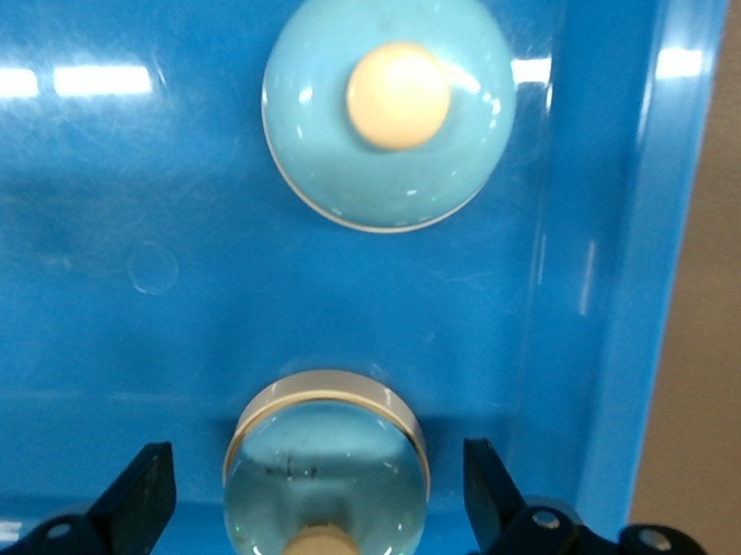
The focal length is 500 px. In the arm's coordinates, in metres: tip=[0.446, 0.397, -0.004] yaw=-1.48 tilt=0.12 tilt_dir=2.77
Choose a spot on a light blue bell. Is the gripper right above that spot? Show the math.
Light blue bell: at (327, 471)
Going straight down, the gripper lands at: (318, 449)
Offset right in the picture: about 0.006 m
Offset up in the picture: about 0.014 m (measured parallel to the ground, though from here the point appears below the landing spot)
Picture right, in the arm's axes = (cos(yaw), sin(yaw)) = (cos(-1.48), sin(-1.48)) = (0.091, -0.996)
Picture up, in the arm's axes = (-sin(yaw), cos(yaw)) = (0.996, 0.091)
Move = offset right * picture right + offset up * picture up = 0.006 * (0.091, -0.996) + 0.014 * (0.996, 0.091) = (0.014, -0.005) m
Goal = tip + move = (0.446, 0.397) + (0.014, -0.005) = (0.460, 0.392) m
Length of the move = sqrt(0.014^2 + (-0.005)^2) = 0.015 m
Lined up (within 0.02 m)? 0.015 < 0.02, so yes
